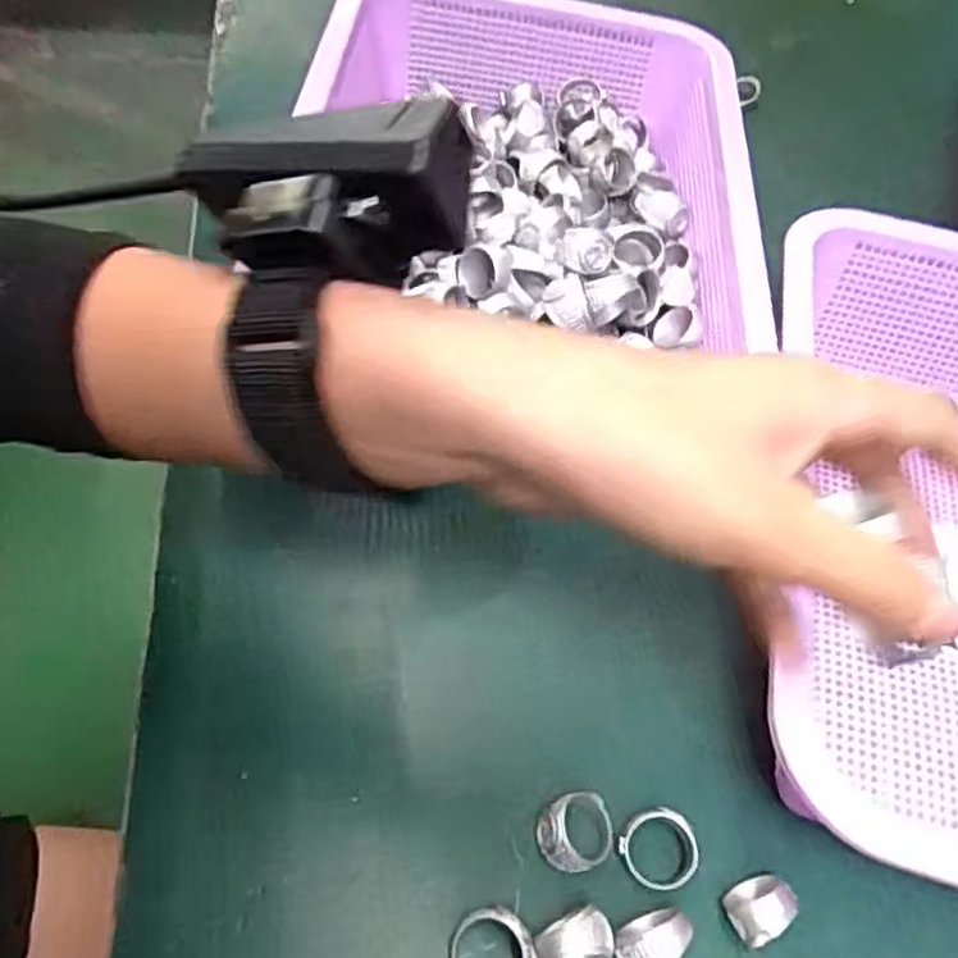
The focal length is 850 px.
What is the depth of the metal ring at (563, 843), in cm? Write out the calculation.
Edge pixels: (573, 791), (573, 874)
True span ≈ 3.0 cm
Span in pixels = 874 - 791 = 83 px
Depth = focal length * true span / span in pixels = 850 * 3.0 / 83 = 30.7 cm
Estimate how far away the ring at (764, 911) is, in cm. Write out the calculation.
Edge pixels: (731, 927), (792, 889)
True span ≈ 2.4 cm
Span in pixels = sqrt((792 - 731)^2 + (927 - 889)^2) = 72 px
Depth = focal length * true span / span in pixels = 850 * 2.4 / 72 = 28.3 cm
